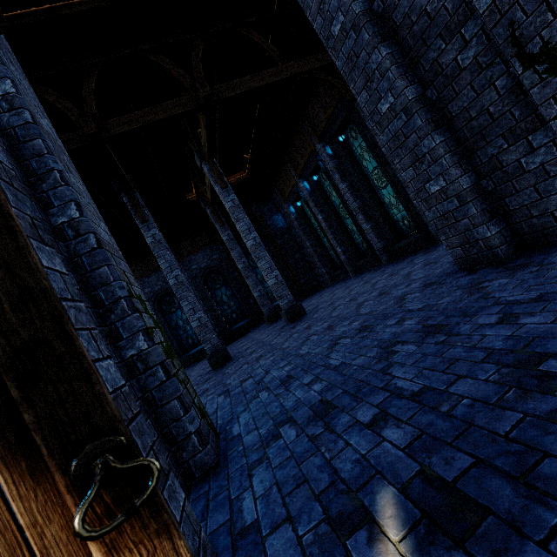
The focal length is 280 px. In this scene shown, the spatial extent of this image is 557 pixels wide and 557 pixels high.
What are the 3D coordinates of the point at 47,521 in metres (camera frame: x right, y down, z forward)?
(-0.44, 0.46, 0.53)

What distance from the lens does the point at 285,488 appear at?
1.90m

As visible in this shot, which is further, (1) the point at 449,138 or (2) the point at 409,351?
(1) the point at 449,138

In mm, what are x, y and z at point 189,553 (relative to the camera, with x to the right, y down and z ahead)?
(-194, 600, 607)

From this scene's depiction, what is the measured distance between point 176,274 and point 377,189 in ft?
26.4

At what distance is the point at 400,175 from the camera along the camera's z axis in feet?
28.7

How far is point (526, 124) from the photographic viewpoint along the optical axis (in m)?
3.21

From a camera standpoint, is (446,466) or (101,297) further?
(101,297)

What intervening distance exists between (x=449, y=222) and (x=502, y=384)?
129 inches

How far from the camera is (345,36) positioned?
14.3ft

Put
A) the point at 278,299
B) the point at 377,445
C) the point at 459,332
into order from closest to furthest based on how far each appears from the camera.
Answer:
the point at 377,445, the point at 459,332, the point at 278,299

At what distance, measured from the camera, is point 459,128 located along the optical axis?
3848 mm

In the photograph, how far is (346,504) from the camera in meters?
1.52

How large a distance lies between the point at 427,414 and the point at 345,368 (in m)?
1.51

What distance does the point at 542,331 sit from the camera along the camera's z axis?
2.03 metres

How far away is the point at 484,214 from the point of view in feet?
12.7

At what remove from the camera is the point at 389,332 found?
3.73 m

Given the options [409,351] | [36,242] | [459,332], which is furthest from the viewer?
[409,351]

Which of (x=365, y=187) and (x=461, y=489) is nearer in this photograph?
(x=461, y=489)

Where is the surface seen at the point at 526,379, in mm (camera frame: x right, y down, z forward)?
(1492, 609, 1672)

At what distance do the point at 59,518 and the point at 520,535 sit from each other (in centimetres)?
145

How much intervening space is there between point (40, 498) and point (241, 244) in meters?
17.8

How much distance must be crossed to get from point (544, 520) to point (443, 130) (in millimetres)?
4432
